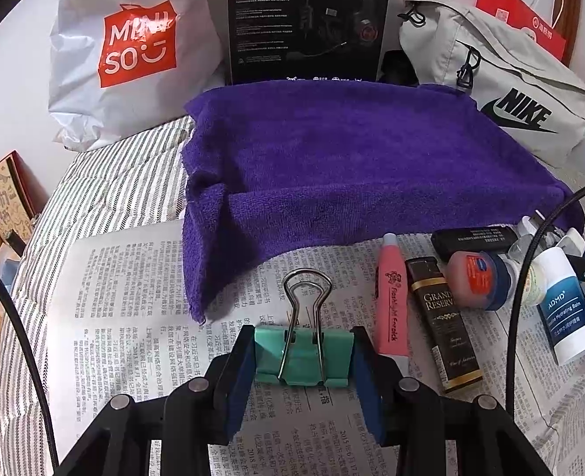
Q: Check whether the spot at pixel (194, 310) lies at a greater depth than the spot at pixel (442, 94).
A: no
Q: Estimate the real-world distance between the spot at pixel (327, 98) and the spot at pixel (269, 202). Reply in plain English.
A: A string stretched from the spot at pixel (327, 98) to the spot at pixel (269, 202) would measure 21.1 cm.
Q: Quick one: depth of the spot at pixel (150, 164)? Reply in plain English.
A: The camera is separated from the spot at pixel (150, 164) by 22.8 cm.
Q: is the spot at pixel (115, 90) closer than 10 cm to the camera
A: no
